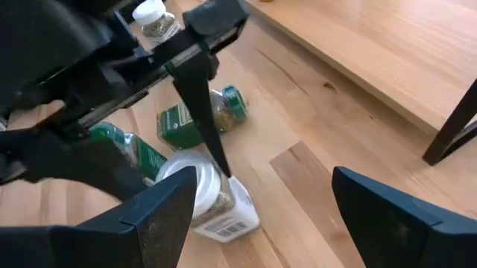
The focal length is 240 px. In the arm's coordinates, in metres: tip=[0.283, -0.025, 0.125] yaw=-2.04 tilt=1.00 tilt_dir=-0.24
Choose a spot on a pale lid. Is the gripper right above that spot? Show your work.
Pale lid: pixel (188, 157)
Where the gripper would land: (304, 238)
Offset right in the image: about -0.062 m
Offset up in the image: about 0.036 m
Image right, in the arm's axes = (cos(yaw), sin(yaw)) = (cos(-2.04), sin(-2.04)) = (-0.452, -0.892)
Image up, in the arm's axes = (-sin(yaw), cos(yaw)) = (0.892, -0.452)
Move = offset right * image right + offset up * image up = -0.062 * (-0.452, -0.892) + 0.036 * (0.892, -0.452) = (0.060, 0.039) m
New position = tip + move = (0.283, -0.025) + (0.060, 0.039) = (0.343, 0.014) m
Distance to move = sqrt(0.060^2 + 0.039^2) = 0.072 m
Lined up (within 0.02 m)? 0.072 >= 0.02, so no
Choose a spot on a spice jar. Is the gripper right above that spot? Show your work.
Spice jar: pixel (226, 219)
Where the gripper would land: (304, 238)
Offset right in the image: about -0.052 m
Offset up in the image: about 0.005 m
Image right, in the arm's axes = (cos(yaw), sin(yaw)) = (cos(-2.04), sin(-2.04)) = (-0.452, -0.892)
Image up, in the arm's axes = (-sin(yaw), cos(yaw)) = (0.892, -0.452)
Move = offset right * image right + offset up * image up = -0.052 * (-0.452, -0.892) + 0.005 * (0.892, -0.452) = (0.028, 0.044) m
New position = tip + move = (0.283, -0.025) + (0.028, 0.044) = (0.311, 0.019) m
Distance to move = sqrt(0.028^2 + 0.044^2) = 0.052 m
Lined up (within 0.02 m)? 0.052 >= 0.02, so no
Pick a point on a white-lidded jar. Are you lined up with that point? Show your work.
White-lidded jar: pixel (159, 24)
Where the gripper would land: (304, 238)
Offset right in the image: about -0.150 m
Offset up in the image: about 0.268 m
Image right, in the arm's axes = (cos(yaw), sin(yaw)) = (cos(-2.04), sin(-2.04)) = (-0.452, -0.892)
Image up, in the arm's axes = (-sin(yaw), cos(yaw)) = (0.892, -0.452)
Move = offset right * image right + offset up * image up = -0.150 * (-0.452, -0.892) + 0.268 * (0.892, -0.452) = (0.307, 0.013) m
New position = tip + move = (0.283, -0.025) + (0.307, 0.013) = (0.590, -0.012) m
Distance to move = sqrt(0.307^2 + 0.013^2) = 0.307 m
Lined up (within 0.02 m)? 0.307 >= 0.02, so no
